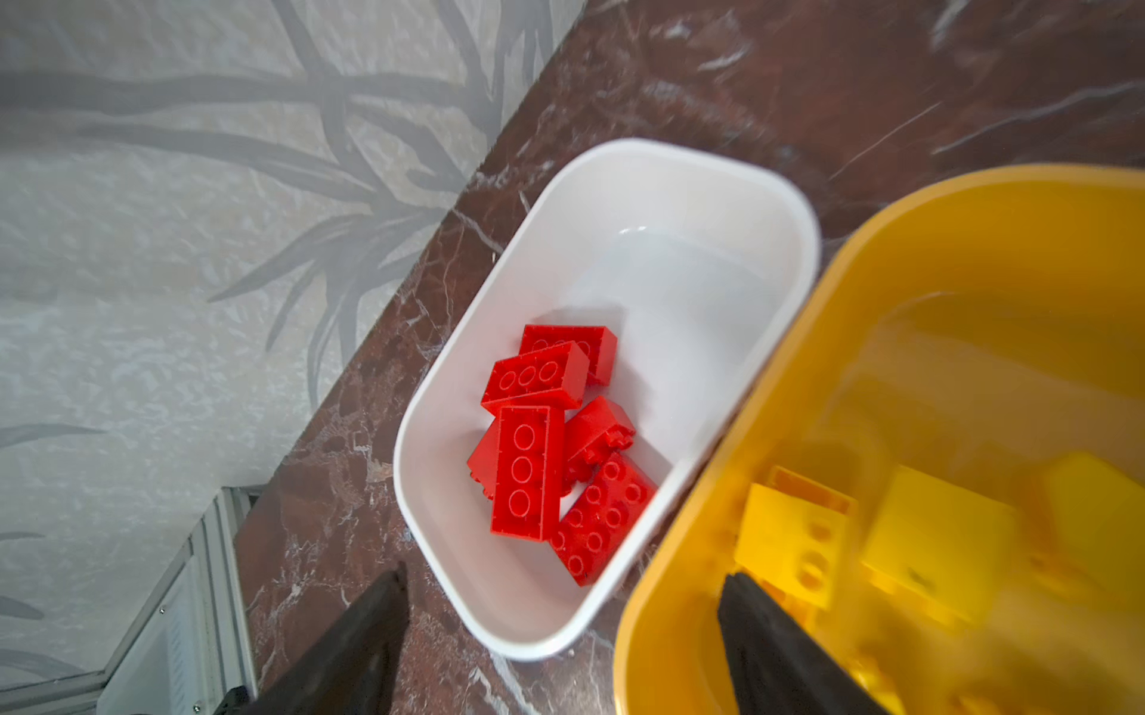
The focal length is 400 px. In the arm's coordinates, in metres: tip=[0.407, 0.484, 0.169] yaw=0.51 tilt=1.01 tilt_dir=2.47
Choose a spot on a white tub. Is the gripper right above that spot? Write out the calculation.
White tub: at (665, 244)
Going straight down, the gripper lands at: (660, 575)
Offset right in the image ~ 0.009 m
Offset up in the image ~ 0.183 m
Image right, in the arm's axes = (cos(yaw), sin(yaw)) = (cos(0.51), sin(0.51)) = (0.873, 0.488)
Image up, in the arm's axes = (-sin(yaw), cos(yaw)) = (-0.488, 0.873)
Move = offset right * image right + offset up * image up = 0.009 * (0.873, 0.488) + 0.183 * (-0.488, 0.873) = (-0.081, 0.164) m
Target = tip + move = (0.407, 0.484) + (-0.081, 0.164) = (0.326, 0.648) m
Length of the move = sqrt((-0.081)**2 + 0.164**2) = 0.183 m
Lined up (within 0.02 m)? 0.183 >= 0.02, so no
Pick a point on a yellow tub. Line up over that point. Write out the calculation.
Yellow tub: at (956, 366)
Going straight down, the gripper lands at: (660, 575)
Offset right in the image ~ 0.123 m
Offset up in the image ~ 0.076 m
Image right, in the arm's axes = (cos(yaw), sin(yaw)) = (cos(0.51), sin(0.51)) = (0.873, 0.488)
Image up, in the arm's axes = (-sin(yaw), cos(yaw)) = (-0.488, 0.873)
Move = offset right * image right + offset up * image up = 0.123 * (0.873, 0.488) + 0.076 * (-0.488, 0.873) = (0.070, 0.126) m
Target = tip + move = (0.407, 0.484) + (0.070, 0.126) = (0.477, 0.610) m
Length of the move = sqrt(0.070**2 + 0.126**2) = 0.144 m
Lined up already (within 0.02 m)? 0.144 >= 0.02, so no
